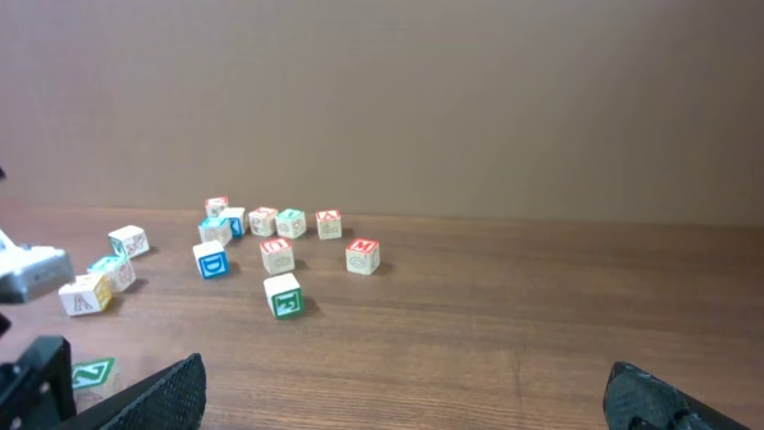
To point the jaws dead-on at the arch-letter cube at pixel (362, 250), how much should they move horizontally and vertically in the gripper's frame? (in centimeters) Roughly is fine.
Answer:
5 to the left, then 15 down
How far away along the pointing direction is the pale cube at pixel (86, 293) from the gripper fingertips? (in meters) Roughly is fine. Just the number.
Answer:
0.27
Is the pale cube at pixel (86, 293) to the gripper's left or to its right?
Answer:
left
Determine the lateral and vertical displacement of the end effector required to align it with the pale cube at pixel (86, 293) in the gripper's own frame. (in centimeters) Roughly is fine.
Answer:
32 to the left, then 16 down
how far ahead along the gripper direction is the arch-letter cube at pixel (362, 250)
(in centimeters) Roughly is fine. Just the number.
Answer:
35
